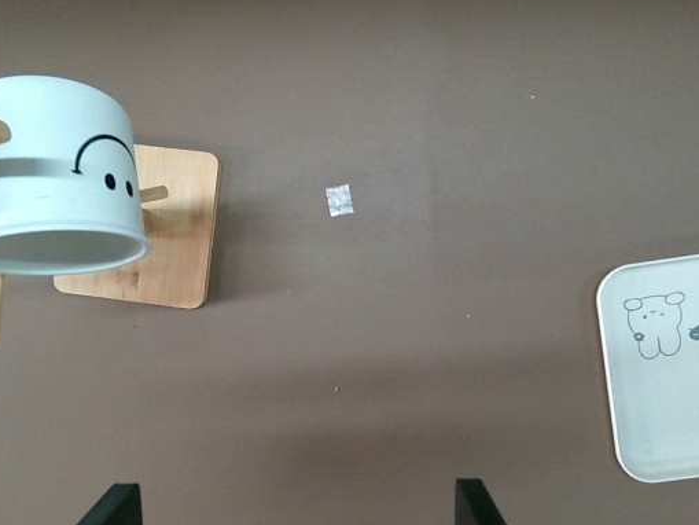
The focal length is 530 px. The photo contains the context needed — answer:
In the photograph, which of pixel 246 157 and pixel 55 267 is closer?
pixel 55 267

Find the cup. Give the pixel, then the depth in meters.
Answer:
(50, 176), 0.261 meters

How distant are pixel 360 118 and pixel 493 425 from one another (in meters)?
0.340

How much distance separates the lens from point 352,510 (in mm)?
541

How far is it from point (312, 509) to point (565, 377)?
293 millimetres

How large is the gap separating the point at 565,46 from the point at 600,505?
0.463 meters

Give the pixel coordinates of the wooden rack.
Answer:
(153, 231)

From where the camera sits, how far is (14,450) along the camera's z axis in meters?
0.555

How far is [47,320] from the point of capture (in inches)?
21.88

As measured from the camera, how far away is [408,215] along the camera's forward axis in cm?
54.4

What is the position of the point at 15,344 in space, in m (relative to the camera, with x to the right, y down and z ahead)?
(-0.360, 0.088, 0.557)

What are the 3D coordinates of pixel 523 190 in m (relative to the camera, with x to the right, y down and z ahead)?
(0.174, -0.072, 0.541)

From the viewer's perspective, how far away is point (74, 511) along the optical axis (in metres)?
0.551

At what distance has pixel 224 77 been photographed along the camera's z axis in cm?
55.3

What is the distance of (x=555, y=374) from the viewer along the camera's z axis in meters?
0.536

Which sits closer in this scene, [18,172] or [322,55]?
[18,172]

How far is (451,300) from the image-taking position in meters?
0.541

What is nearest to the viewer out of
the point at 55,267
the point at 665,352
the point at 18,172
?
the point at 18,172

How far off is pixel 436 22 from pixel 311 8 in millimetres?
127
